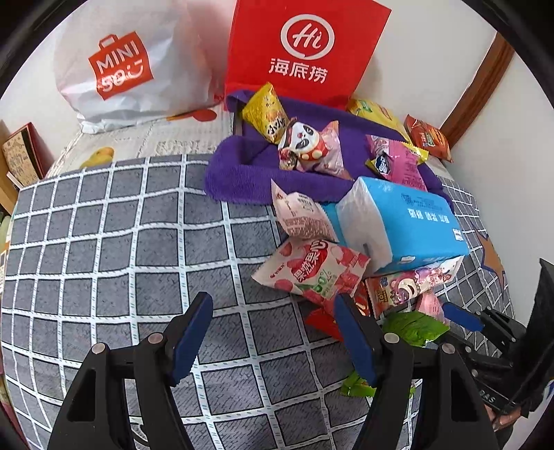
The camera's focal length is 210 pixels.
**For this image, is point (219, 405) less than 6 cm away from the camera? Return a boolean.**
false

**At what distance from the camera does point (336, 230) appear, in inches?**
8.4 in

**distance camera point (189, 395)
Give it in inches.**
4.3 in

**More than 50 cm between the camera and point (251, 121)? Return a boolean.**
false

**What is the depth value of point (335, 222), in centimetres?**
21.8 cm

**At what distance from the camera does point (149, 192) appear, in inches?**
7.2 in

